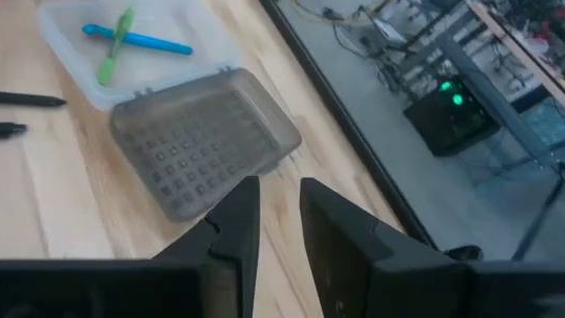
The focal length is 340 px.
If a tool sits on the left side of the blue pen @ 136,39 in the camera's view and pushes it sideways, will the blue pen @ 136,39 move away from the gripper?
No.

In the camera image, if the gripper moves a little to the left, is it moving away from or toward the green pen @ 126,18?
Toward.

